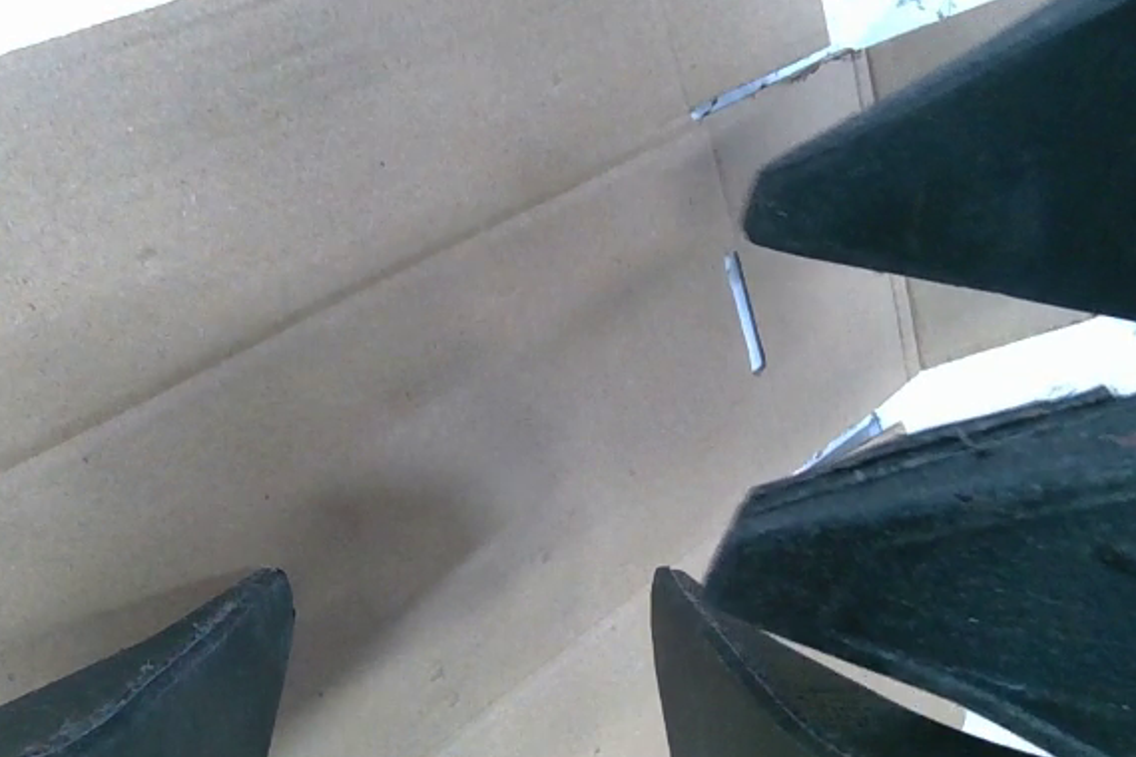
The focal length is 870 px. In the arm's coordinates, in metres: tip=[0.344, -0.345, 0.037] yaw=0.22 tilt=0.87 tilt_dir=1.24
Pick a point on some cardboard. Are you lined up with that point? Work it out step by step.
Cardboard: pixel (234, 289)
Going straight down, the gripper lands at: (411, 560)
Error right in the picture ≈ -0.032 m
Error up in the picture ≈ 0.050 m
Picture right, in the arm's axes = (cos(yaw), sin(yaw)) = (cos(0.22), sin(0.22)) = (0.976, 0.218)
Picture up, in the arm's axes = (-sin(yaw), cos(yaw)) = (-0.218, 0.976)
Move = error right * picture right + error up * picture up = -0.032 * (0.976, 0.218) + 0.050 * (-0.218, 0.976) = (-0.042, 0.042) m
Goal = tip + move = (0.344, -0.345) + (-0.042, 0.042) = (0.302, -0.303) m
Length of the move = sqrt((-0.042)^2 + 0.042^2) = 0.059 m
Lined up (within 0.02 m)? 0.059 >= 0.02, so no
